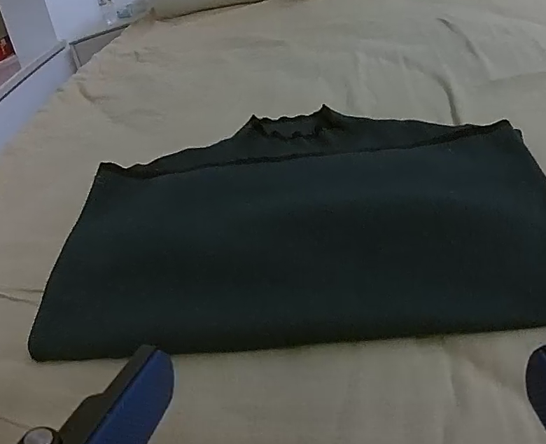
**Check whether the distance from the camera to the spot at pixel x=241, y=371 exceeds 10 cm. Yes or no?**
Yes

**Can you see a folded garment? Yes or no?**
Yes

